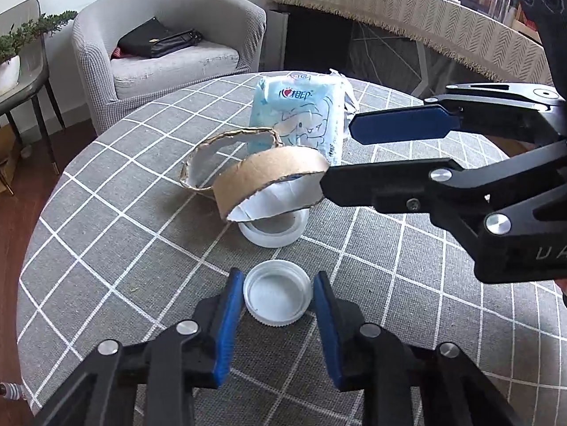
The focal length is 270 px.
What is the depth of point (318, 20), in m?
1.23
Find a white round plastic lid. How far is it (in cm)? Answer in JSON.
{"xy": [275, 288], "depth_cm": 12.8}
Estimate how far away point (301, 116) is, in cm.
16.1
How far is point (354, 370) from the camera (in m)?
0.07
